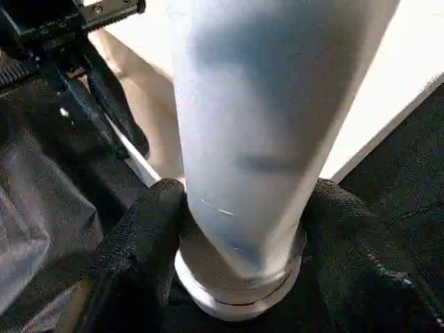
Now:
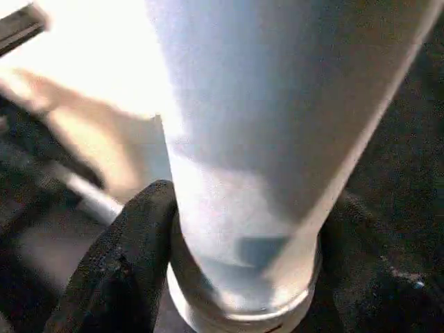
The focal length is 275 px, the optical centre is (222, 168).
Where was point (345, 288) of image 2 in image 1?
on the gripper
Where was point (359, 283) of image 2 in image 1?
on the gripper
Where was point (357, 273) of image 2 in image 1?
on the gripper
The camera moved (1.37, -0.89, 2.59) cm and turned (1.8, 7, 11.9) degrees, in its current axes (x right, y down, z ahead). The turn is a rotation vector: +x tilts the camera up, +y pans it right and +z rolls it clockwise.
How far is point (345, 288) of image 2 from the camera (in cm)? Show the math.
Same point in image 1: it moves with the camera, so can't triangulate
Depth ≈ 7.4 cm
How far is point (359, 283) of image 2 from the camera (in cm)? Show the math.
Same point in image 1: it moves with the camera, so can't triangulate
Depth ≈ 7.0 cm
